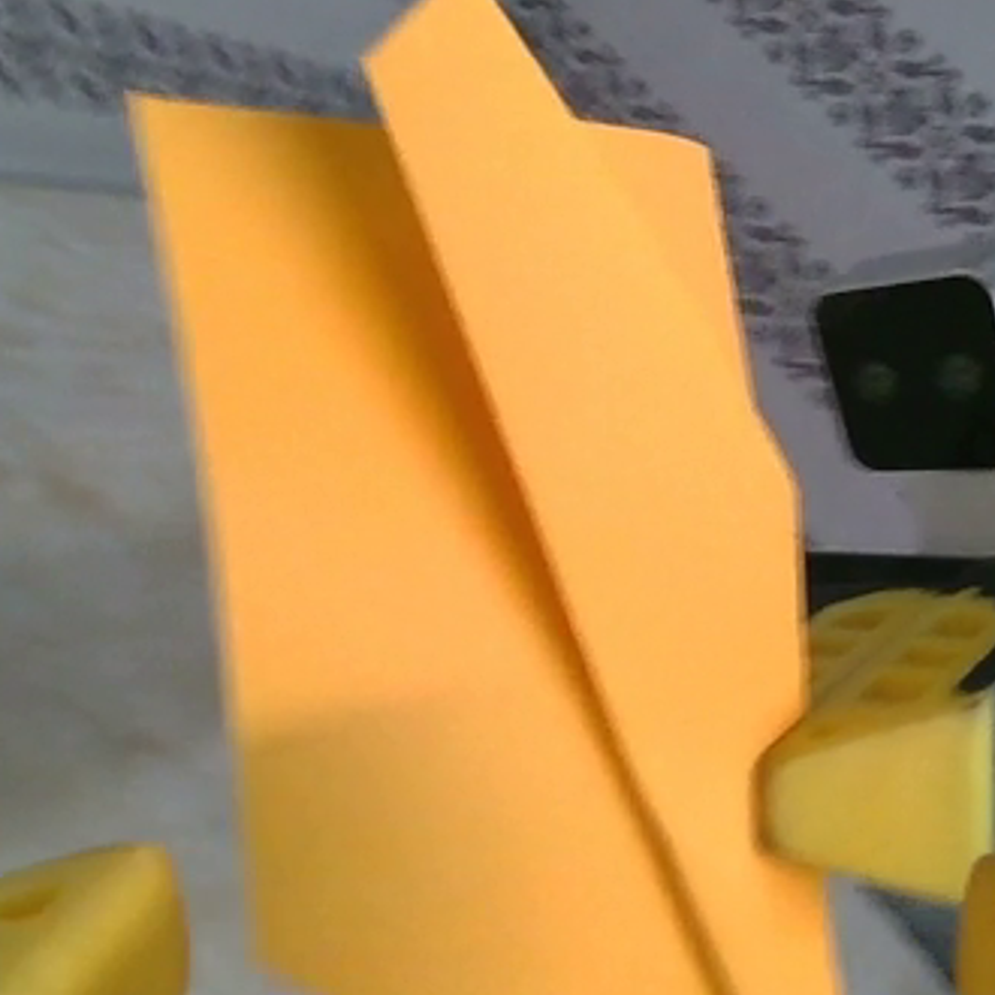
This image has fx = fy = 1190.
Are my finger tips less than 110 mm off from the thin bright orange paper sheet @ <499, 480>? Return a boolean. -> true
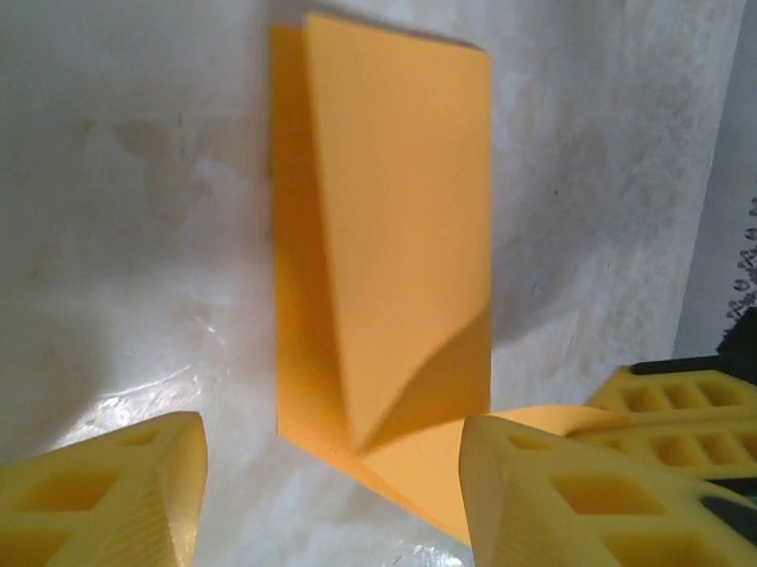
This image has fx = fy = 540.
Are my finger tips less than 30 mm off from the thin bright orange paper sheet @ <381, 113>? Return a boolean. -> false
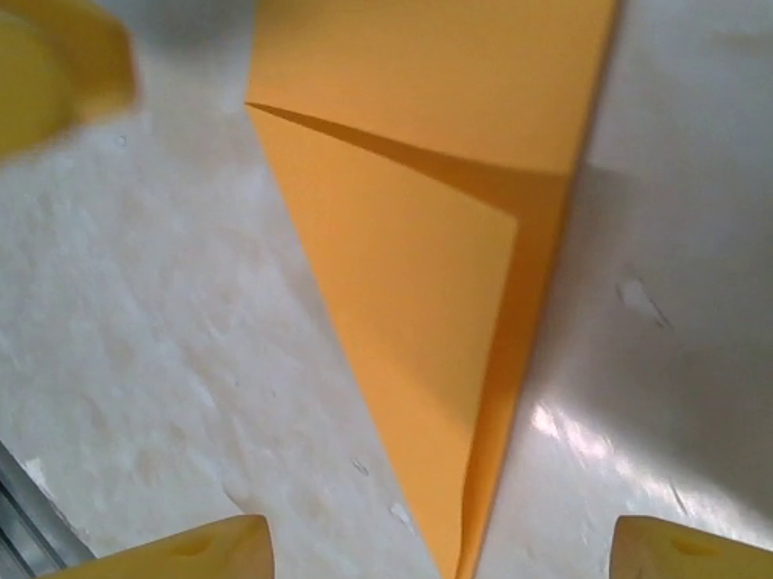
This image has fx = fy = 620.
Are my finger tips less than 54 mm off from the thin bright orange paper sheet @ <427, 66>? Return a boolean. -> false
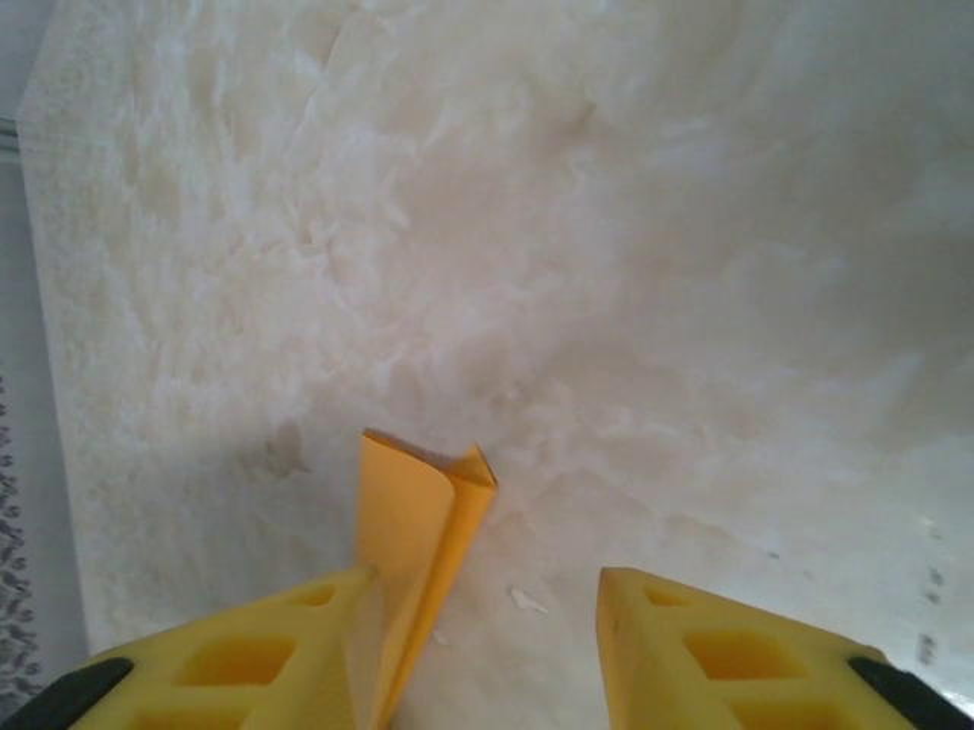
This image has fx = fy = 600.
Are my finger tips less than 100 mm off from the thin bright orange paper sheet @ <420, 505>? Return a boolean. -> false
